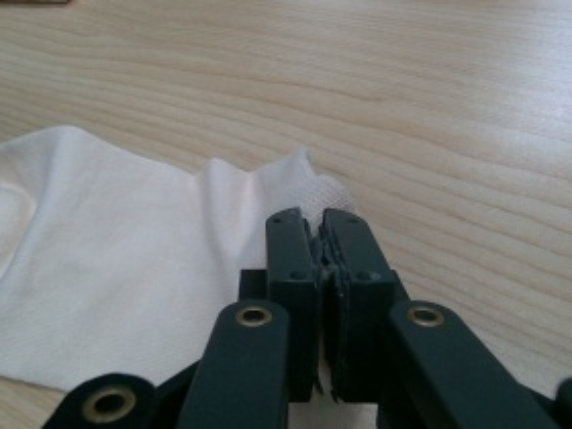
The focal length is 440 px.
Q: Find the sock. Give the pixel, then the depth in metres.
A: (x=99, y=254), 0.144 meters
